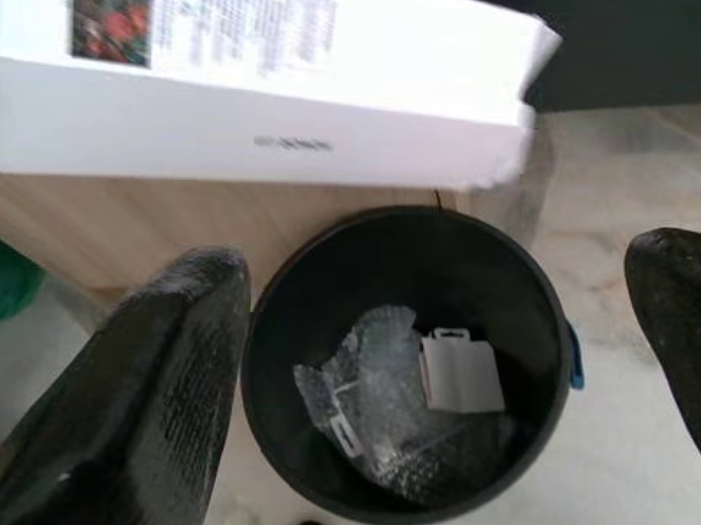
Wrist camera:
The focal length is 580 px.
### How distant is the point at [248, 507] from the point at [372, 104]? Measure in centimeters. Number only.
62.6

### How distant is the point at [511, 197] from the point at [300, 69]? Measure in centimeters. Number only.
66.3

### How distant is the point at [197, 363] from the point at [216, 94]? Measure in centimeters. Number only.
19.7

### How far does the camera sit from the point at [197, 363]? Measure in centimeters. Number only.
7.5

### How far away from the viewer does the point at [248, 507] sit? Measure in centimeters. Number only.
75.4

